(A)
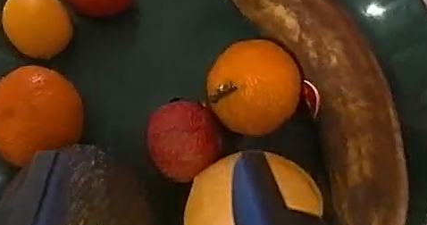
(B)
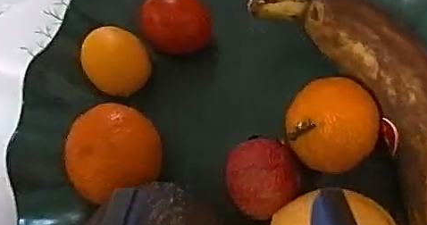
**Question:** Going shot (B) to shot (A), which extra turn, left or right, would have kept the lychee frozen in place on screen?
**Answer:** left

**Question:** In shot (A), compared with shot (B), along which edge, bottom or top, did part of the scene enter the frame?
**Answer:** bottom

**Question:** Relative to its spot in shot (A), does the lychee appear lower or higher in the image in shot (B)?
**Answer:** lower

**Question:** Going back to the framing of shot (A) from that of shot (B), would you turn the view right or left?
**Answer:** right

